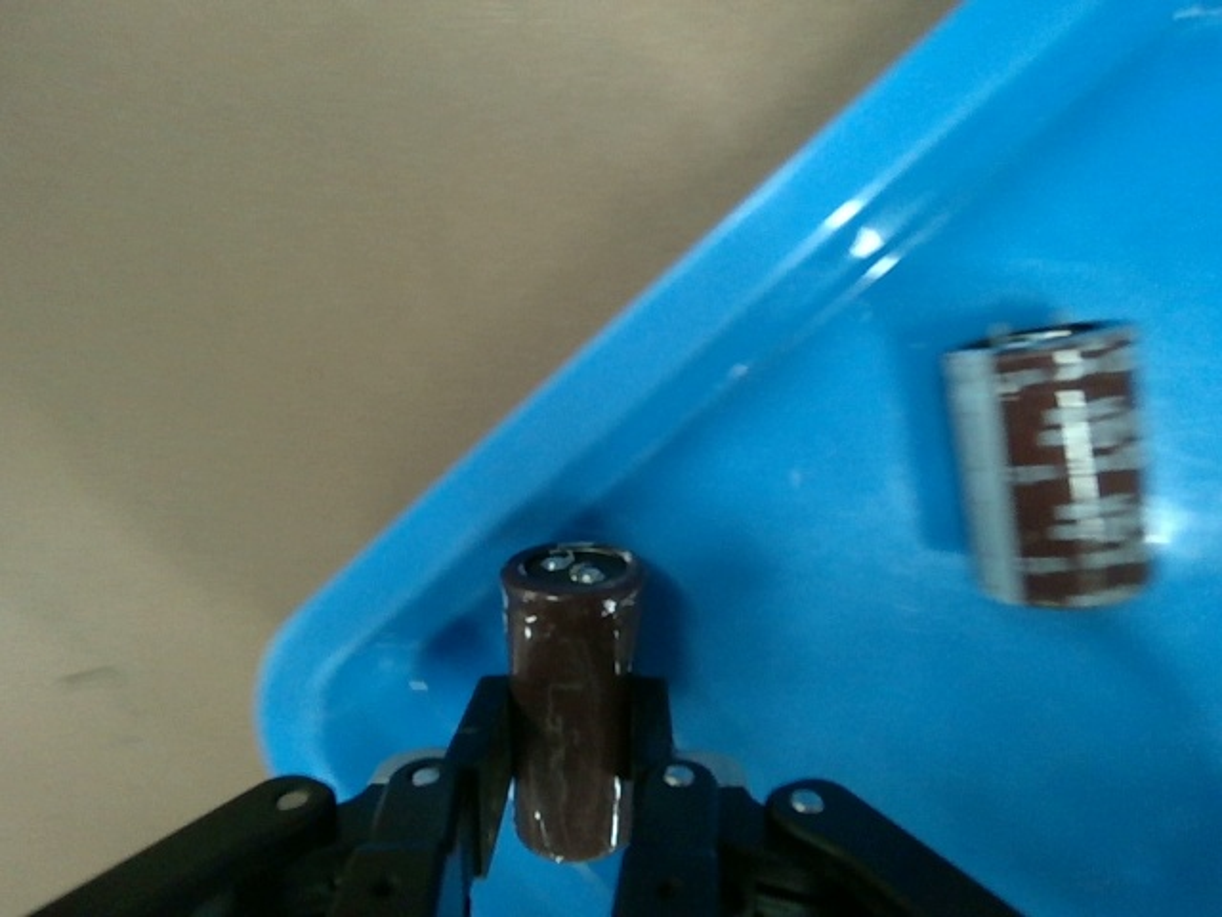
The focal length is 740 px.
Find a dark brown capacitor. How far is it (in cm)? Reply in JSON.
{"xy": [569, 593], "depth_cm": 14.1}
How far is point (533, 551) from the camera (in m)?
0.16
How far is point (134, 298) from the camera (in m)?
0.18
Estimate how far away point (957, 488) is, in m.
0.15
